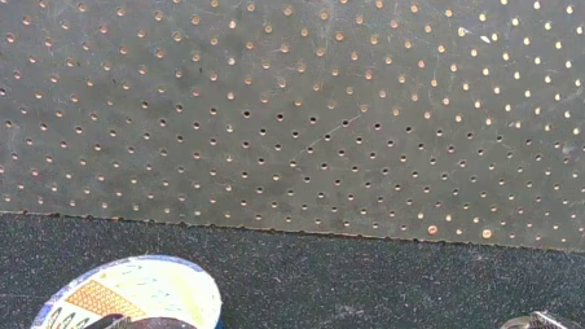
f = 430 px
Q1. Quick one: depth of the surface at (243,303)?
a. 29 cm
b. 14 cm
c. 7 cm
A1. a

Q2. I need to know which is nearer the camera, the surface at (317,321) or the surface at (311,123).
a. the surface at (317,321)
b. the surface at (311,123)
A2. a

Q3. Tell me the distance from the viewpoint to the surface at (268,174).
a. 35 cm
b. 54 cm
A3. a

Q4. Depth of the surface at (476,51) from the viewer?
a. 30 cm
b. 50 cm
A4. a

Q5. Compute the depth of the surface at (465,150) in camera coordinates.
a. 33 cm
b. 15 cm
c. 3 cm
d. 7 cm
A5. a

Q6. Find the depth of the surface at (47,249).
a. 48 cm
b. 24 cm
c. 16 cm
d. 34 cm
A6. d

